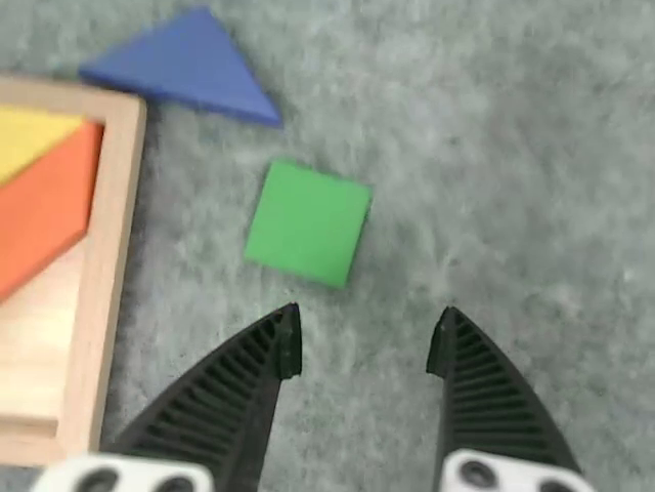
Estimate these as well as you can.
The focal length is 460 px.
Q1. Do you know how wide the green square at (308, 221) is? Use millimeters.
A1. roughly 37 mm

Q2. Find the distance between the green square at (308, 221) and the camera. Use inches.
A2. roughly 6.3 in

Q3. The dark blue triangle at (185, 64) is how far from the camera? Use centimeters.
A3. roughly 15.9 cm

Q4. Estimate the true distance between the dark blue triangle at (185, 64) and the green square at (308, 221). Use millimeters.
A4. roughly 68 mm

